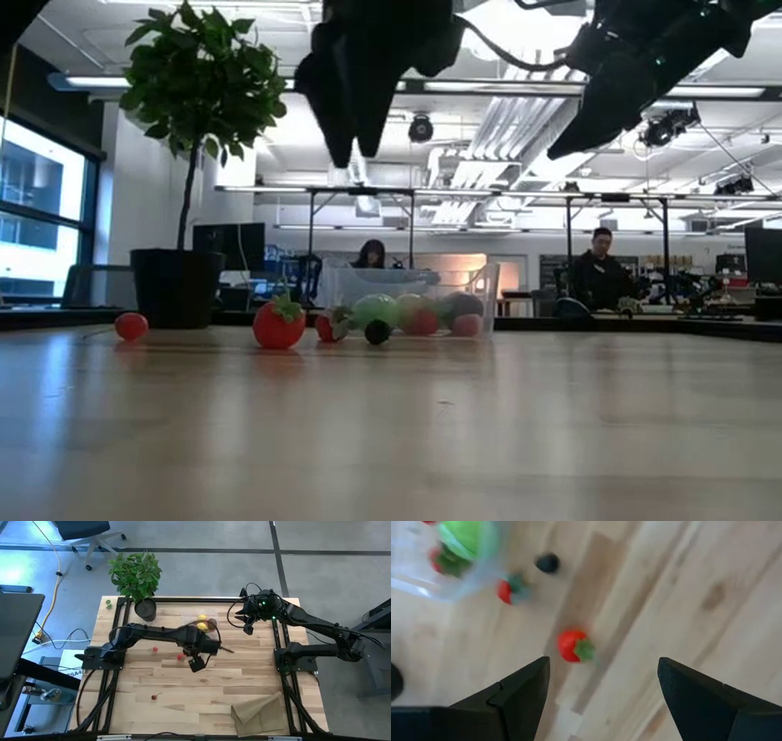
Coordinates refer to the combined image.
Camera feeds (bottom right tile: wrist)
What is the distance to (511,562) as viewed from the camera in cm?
24.3

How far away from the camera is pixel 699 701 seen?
7.2 centimetres

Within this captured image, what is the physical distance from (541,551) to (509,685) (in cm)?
19.9

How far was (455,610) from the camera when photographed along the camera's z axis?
274 mm

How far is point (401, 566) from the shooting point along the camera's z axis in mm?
265

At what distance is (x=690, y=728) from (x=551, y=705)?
0.251 metres

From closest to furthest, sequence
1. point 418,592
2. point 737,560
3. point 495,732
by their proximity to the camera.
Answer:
1. point 495,732
2. point 737,560
3. point 418,592

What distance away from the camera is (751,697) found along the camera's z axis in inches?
2.54

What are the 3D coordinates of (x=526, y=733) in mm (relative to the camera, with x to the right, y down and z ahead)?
(-22, 38, 75)

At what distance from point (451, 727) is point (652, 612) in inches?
8.98

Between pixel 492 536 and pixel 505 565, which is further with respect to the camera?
pixel 505 565

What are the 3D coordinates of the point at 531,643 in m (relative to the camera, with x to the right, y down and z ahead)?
(-0.073, 0.017, 0.273)

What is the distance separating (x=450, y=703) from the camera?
0.329 meters

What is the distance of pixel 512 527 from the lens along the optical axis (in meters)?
0.231

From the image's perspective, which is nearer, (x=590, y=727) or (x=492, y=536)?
(x=492, y=536)

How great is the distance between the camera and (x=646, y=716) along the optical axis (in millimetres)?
281

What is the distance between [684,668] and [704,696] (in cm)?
2.0

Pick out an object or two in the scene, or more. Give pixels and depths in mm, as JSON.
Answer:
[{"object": "big strawberry", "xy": [574, 645], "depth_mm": 228}, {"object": "small strawberry", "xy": [511, 589], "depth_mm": 227}, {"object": "dark berry", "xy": [547, 563], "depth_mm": 218}]
